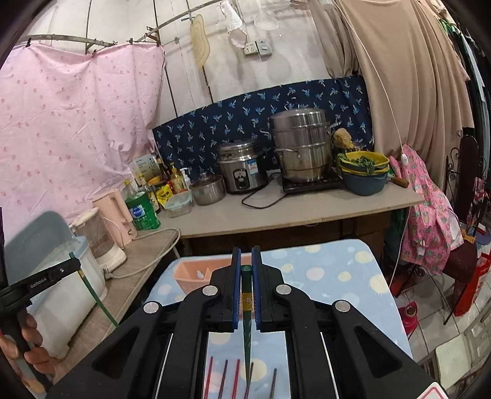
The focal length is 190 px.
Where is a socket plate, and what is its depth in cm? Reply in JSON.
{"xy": [253, 49], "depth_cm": 90.2}
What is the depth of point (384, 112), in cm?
76.2
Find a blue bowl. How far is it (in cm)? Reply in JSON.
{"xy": [363, 181], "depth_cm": 65.4}
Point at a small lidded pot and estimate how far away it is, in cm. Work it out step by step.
Location: (207, 189)
Edge pixels: (192, 192), (224, 184)
Apparent span = sqrt((224 - 192)^2 + (192 - 184)^2) = 33 px
Physical span ≈ 17.4 cm
Distance from the camera = focal length * physical span / apparent span = 190 * 17.4 / 33 = 100.2 cm
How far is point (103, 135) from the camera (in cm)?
75.5
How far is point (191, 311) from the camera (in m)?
0.062
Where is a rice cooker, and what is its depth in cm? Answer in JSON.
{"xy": [242, 171], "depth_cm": 92.4}
